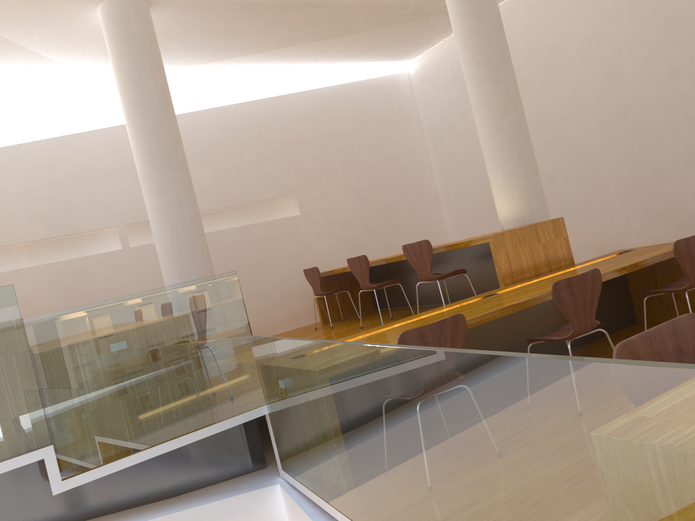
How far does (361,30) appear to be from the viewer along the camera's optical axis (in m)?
6.88

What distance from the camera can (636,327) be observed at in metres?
4.73

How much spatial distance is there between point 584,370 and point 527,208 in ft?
13.8

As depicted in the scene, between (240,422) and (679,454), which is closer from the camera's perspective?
(679,454)

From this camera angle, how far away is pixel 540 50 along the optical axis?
6689 mm

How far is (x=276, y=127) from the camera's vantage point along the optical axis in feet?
25.1

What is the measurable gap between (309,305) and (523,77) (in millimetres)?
3730

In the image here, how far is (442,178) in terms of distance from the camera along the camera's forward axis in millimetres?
8588

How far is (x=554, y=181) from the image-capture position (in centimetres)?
690

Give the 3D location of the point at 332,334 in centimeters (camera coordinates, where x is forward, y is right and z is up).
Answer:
(592, -15, -73)

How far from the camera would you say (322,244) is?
777 cm

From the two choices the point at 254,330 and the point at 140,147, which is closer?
the point at 140,147

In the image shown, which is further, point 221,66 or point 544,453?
point 221,66

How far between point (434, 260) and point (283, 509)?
134 inches

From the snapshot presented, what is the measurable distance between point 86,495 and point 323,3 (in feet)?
16.0

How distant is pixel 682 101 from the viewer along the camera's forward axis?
5.48 meters

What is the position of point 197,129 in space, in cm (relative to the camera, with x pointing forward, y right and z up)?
(716, -178, 156)

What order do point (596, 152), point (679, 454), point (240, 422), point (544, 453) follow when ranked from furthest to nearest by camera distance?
1. point (596, 152)
2. point (240, 422)
3. point (544, 453)
4. point (679, 454)

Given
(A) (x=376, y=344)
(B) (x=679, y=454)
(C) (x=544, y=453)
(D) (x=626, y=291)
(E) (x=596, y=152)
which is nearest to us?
(B) (x=679, y=454)

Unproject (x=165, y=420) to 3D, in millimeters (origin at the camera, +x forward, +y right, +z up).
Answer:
(3073, -930, -820)

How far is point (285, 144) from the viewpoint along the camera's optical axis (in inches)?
302

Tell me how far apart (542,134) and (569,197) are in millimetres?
792

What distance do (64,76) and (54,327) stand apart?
14.5 feet
